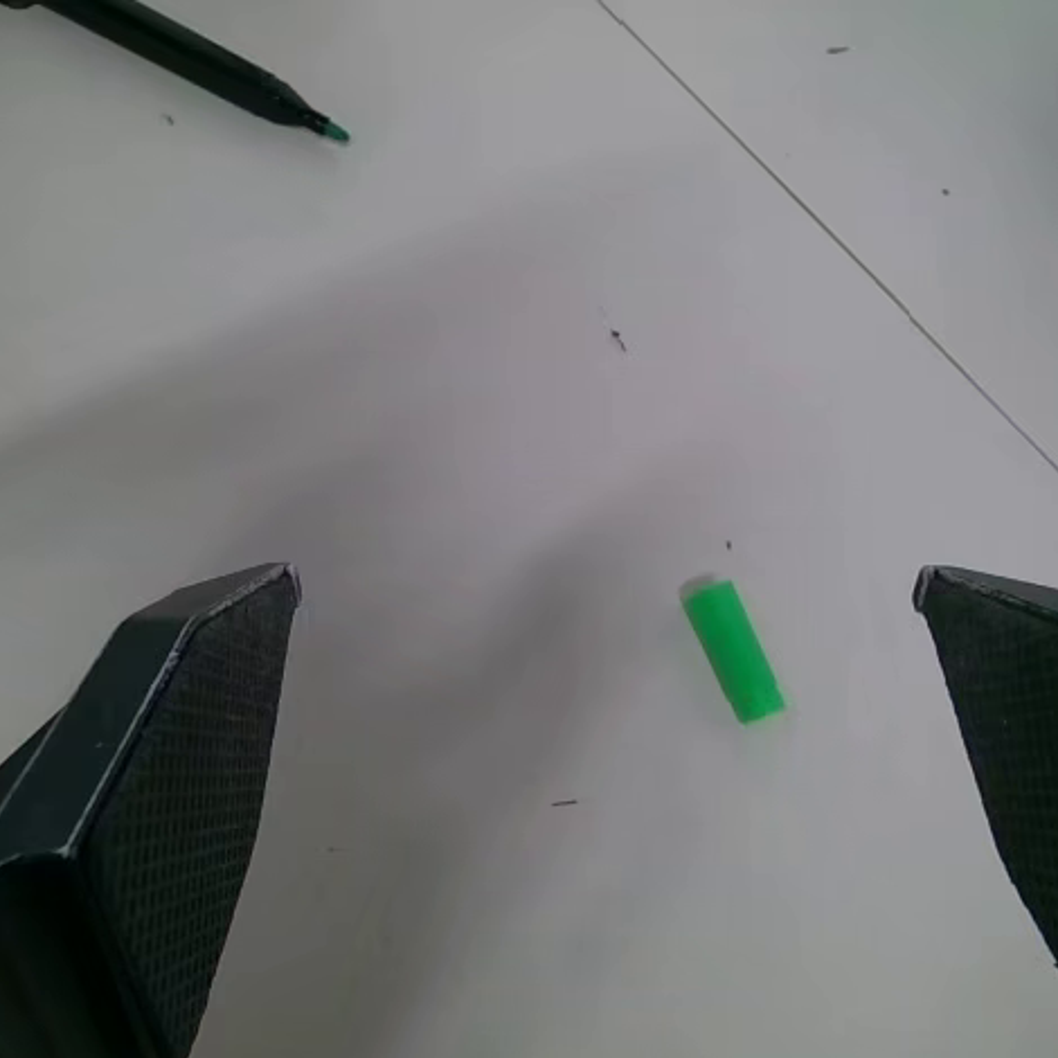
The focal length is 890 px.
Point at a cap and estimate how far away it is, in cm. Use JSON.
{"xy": [734, 651], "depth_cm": 20.7}
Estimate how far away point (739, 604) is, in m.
0.212
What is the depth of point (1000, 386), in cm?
29.5
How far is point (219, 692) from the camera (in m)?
0.078
